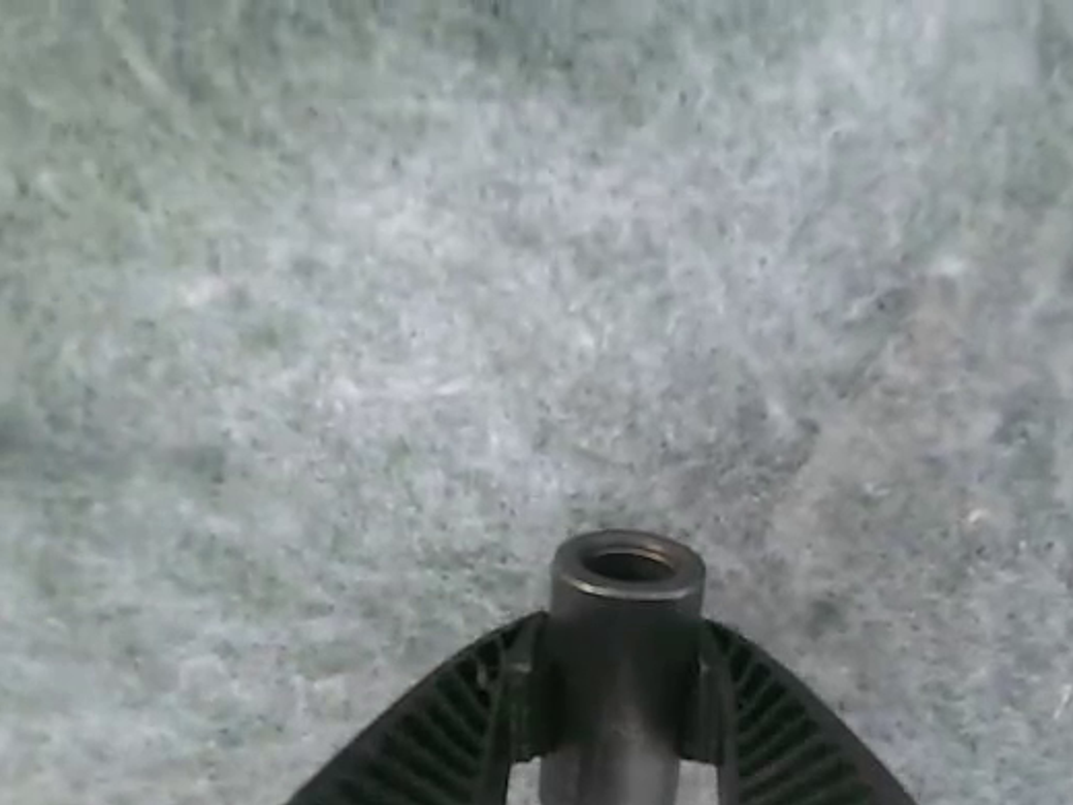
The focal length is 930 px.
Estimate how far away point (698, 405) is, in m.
0.129
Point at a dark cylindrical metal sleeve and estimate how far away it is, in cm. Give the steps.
Pixel: (626, 587)
Opposite edges: (546, 676), (687, 692)
Apparent size = √((687 - 546)² + (692 - 676)²) = 142 px
True size ≈ 1.8 cm
Distance = focal length × true size / apparent size = 930 × 1.8 / 142 = 11.8 cm
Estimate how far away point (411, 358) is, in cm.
12.7
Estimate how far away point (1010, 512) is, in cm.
13.4
